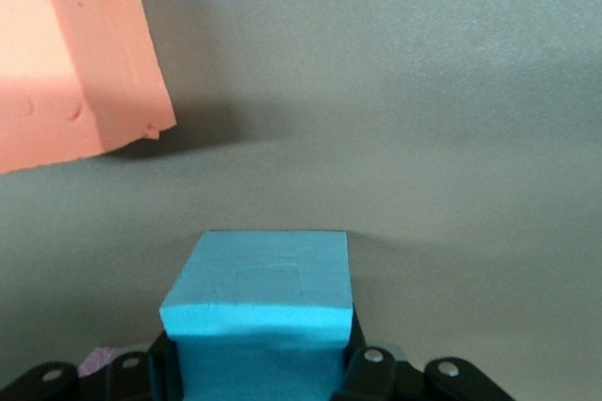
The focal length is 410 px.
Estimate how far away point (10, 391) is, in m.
0.099
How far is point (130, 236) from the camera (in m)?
0.180
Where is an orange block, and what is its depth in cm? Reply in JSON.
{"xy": [60, 81], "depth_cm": 10.6}
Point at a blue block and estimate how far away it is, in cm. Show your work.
Pixel: (255, 311)
Endpoints: (164, 324), (350, 324)
Apparent size = 350 - 164 = 186 px
Real size ≈ 5.6 cm
Distance = focal length · real size / apparent size = 410 · 5.6 / 186 = 12.3 cm
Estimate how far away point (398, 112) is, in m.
0.158
